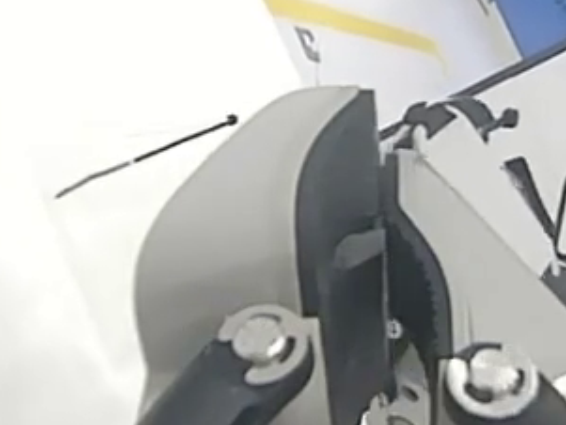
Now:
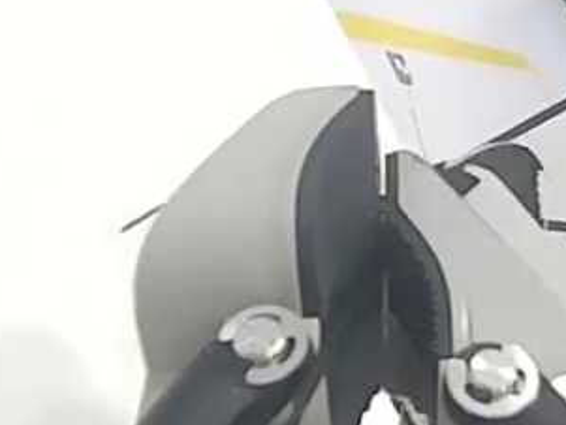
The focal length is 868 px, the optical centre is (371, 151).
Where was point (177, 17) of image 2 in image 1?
out of view
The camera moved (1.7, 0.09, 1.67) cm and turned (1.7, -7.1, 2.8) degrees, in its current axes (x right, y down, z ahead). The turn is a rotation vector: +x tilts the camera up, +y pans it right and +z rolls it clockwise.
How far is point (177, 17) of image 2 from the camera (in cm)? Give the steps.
Same point in image 1: out of view, so can't triangulate
Estimated depth ≈ 46.3 cm
